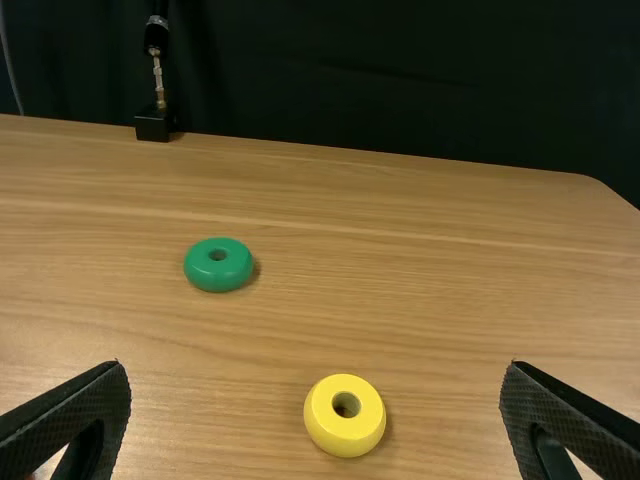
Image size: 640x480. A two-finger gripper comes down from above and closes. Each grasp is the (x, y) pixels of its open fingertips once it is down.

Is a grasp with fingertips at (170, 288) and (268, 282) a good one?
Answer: No

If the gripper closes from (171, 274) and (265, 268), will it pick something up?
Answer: Yes

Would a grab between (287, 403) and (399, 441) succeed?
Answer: Yes

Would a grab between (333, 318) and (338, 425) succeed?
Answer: No

